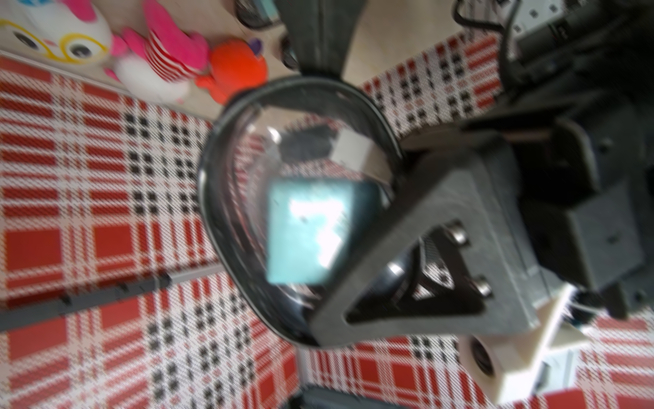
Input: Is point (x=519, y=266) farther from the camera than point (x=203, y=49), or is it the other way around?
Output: Point (x=203, y=49).
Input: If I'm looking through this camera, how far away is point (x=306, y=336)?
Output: 95 mm.
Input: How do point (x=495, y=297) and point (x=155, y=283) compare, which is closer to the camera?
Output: Point (x=495, y=297).
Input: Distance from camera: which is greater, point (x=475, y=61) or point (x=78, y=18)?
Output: Point (x=475, y=61).
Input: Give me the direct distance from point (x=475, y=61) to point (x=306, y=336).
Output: 784 mm.
